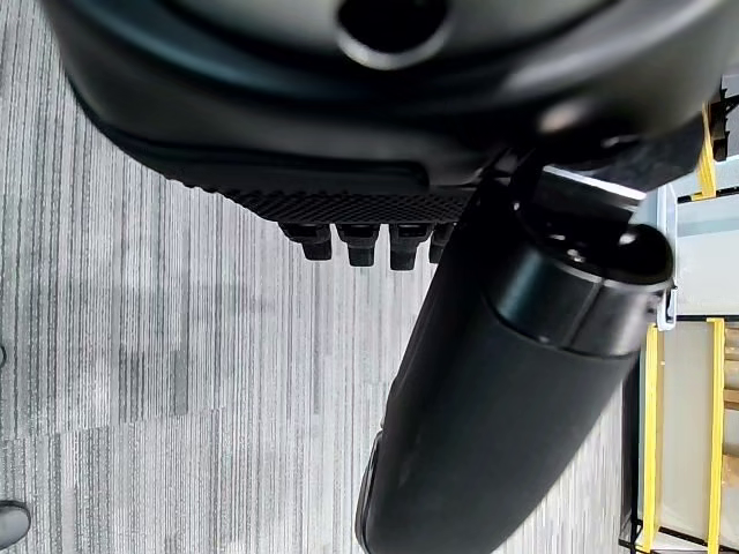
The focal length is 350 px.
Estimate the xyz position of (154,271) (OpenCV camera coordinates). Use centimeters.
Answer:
(-38.9, -3.5, 58.2)

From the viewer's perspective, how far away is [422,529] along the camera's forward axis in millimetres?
79

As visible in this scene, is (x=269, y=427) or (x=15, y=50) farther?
(x=269, y=427)

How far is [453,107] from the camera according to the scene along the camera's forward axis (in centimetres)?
4.6

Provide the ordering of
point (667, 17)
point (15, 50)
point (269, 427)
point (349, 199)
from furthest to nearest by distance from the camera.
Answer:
point (269, 427) → point (15, 50) → point (349, 199) → point (667, 17)

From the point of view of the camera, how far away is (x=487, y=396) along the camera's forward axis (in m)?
0.06

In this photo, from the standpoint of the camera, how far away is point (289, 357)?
756mm

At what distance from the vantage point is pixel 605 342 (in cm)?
5.8

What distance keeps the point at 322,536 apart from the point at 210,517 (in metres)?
0.29

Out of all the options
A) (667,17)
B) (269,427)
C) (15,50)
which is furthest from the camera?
(269,427)

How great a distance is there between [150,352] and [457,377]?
666mm

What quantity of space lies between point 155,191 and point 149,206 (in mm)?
27

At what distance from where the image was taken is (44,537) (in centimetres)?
49.2

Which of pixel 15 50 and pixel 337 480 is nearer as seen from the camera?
pixel 15 50

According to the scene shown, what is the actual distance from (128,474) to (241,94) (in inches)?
28.73

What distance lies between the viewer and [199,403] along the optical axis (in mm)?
635

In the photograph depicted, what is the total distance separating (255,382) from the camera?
0.70 metres

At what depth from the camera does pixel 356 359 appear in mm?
894

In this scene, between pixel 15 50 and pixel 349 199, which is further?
pixel 15 50

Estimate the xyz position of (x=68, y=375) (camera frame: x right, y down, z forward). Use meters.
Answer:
(-0.471, 0.121, 0.514)

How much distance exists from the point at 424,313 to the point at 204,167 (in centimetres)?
4.9

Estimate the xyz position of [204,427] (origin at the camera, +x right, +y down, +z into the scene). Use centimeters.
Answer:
(-33.6, 24.6, 64.2)

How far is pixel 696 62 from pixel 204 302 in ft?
2.31
